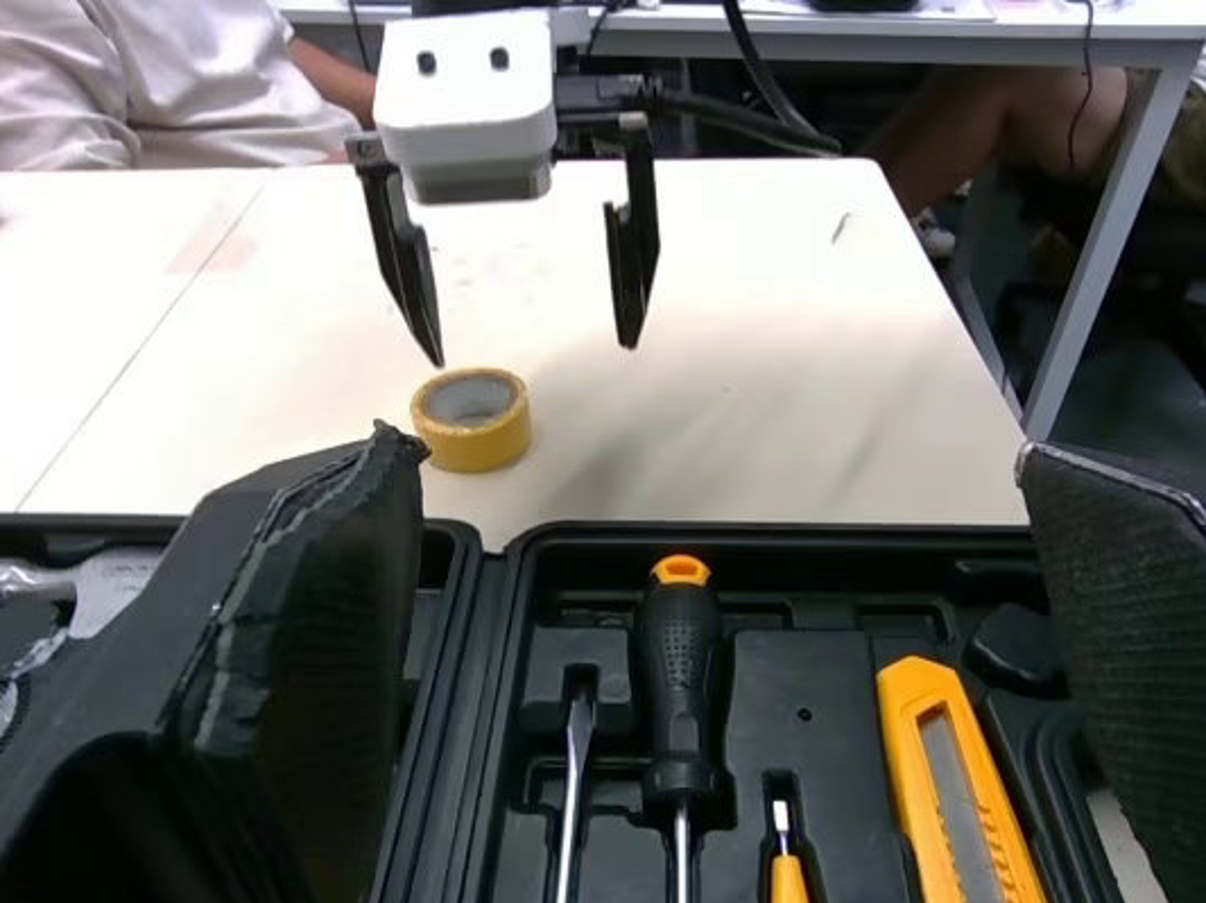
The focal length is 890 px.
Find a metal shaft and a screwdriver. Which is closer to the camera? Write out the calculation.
Metal shaft: at (682, 820), depth ≈ 21.8 cm
Screwdriver: at (677, 623), depth ≈ 26.0 cm
Comparison: 21.8 < 26.0
Closer: metal shaft
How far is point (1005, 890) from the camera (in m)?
0.20
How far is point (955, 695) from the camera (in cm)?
24.9
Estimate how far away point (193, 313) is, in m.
0.50
